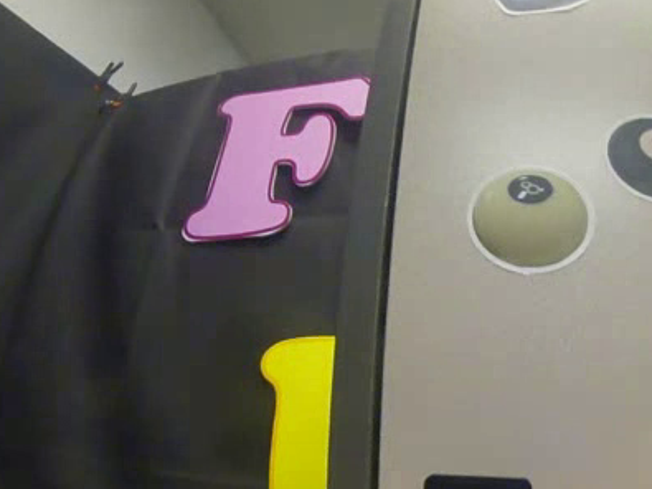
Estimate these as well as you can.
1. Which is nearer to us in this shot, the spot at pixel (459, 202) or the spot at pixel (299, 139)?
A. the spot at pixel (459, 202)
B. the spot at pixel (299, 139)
A
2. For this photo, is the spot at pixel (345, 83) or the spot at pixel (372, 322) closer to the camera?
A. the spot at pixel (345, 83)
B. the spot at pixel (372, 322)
B
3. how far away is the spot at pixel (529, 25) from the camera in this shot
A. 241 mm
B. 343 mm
A
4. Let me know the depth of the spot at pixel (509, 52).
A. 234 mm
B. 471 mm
A
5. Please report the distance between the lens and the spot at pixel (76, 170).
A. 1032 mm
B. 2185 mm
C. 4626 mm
A
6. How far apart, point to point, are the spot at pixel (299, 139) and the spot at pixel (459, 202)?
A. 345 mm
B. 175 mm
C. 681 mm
C
